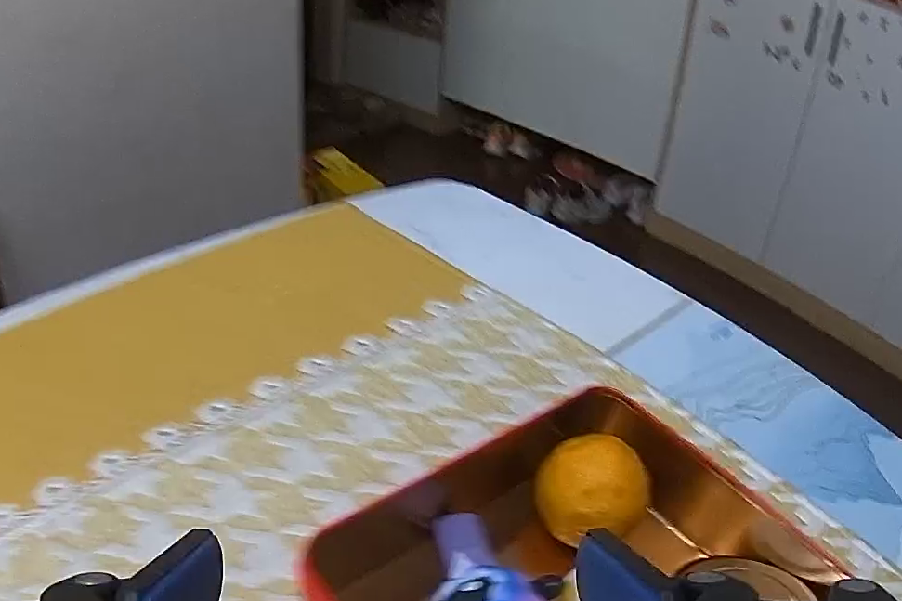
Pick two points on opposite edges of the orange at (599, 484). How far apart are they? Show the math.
Real span ~ 5.4 cm
Endpoints: (535, 502), (646, 472)
Span in the image = sqrt((646 - 535)**2 + (502 - 472)**2) = 115 px
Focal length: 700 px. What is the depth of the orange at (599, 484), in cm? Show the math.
Depth = focal length * real span / span in the image = 700 * 5.4 / 115 = 32.9 cm
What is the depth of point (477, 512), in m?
0.338
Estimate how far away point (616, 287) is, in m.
0.532
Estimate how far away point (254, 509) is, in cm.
34.7
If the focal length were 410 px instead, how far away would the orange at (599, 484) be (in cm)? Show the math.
Depth = focal length * real span / span in the image = 410 * 5.4 / 115 = 19.3 cm
